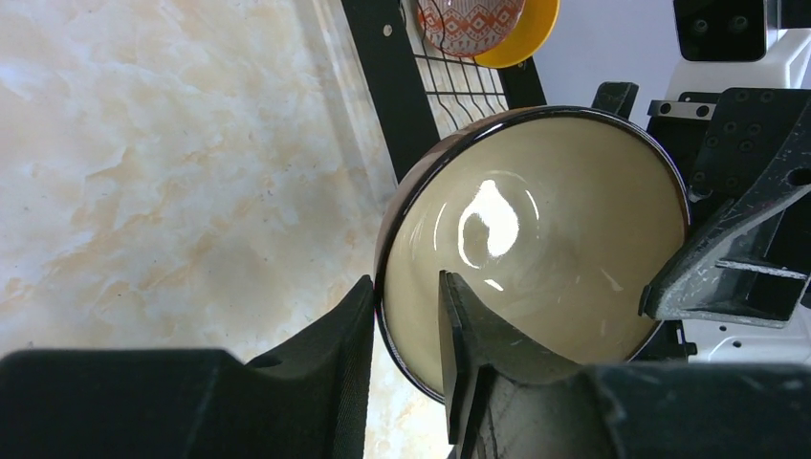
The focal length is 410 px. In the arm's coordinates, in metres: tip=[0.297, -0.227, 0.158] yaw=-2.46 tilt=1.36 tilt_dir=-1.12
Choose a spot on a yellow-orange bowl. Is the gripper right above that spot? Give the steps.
Yellow-orange bowl: pixel (531, 32)
Going straight down, the gripper lands at: (398, 286)
Gap right in the image ≈ 0.237 m
Gap up in the image ≈ 0.345 m
Image right, in the arm's axes = (cos(yaw), sin(yaw)) = (cos(-2.46), sin(-2.46)) = (-0.777, -0.630)
Image up, in the arm's axes = (-sin(yaw), cos(yaw)) = (0.630, -0.777)
Move = gap right × image right + gap up × image up = 0.237 × (-0.777, -0.630) + 0.345 × (0.630, -0.777) = (0.033, -0.417) m
New position = tip + move = (0.297, -0.227) + (0.033, -0.417) = (0.330, -0.644) m
Distance to move = √(0.033² + (-0.417)²) = 0.418 m
Lined up (within 0.02 m)? 0.418 ≥ 0.02, so no
